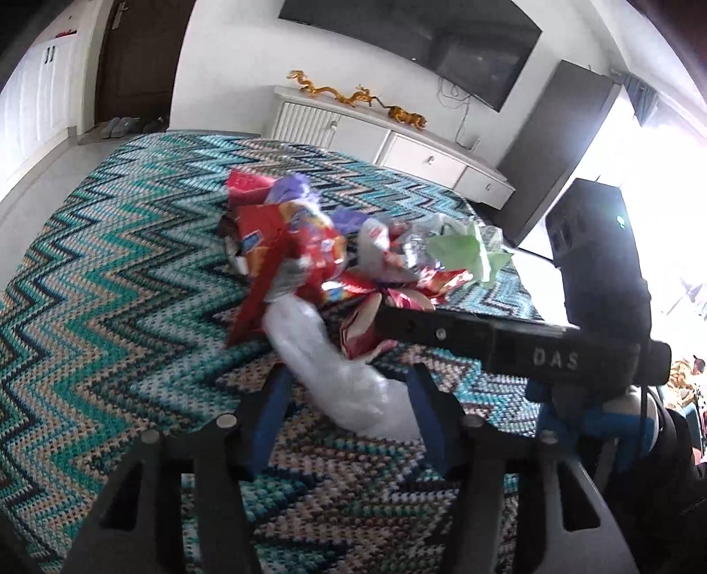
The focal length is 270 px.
**Tell me how much more distant the spot at pixel [485, 248] is than the spot at pixel [377, 336].
A) 0.236 m
B) 0.144 m**
B

**What's nearer the camera in this picture, the spot at pixel [424, 172] or the spot at pixel [273, 229]?
A) the spot at pixel [273, 229]
B) the spot at pixel [424, 172]**
A

**farther from camera: the spot at pixel [162, 103] or the spot at pixel [511, 105]?
A) the spot at pixel [511, 105]
B) the spot at pixel [162, 103]**
A

